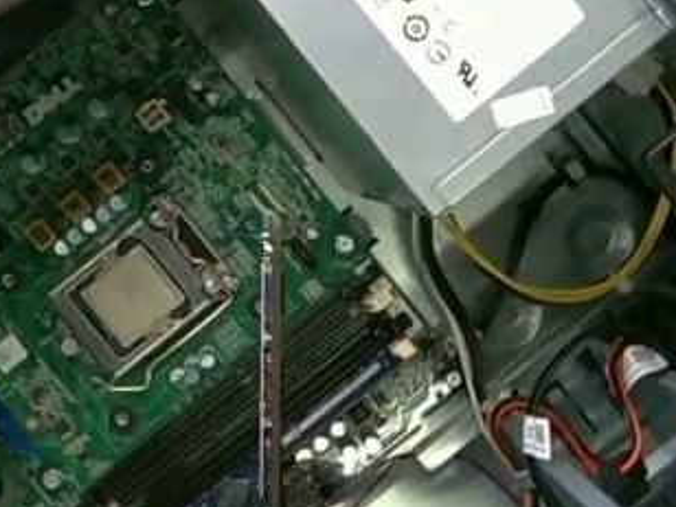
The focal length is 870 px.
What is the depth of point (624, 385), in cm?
30.5
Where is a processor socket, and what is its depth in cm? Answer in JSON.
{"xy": [159, 284], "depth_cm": 35.6}
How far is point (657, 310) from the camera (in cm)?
34.4
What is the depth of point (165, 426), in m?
0.36
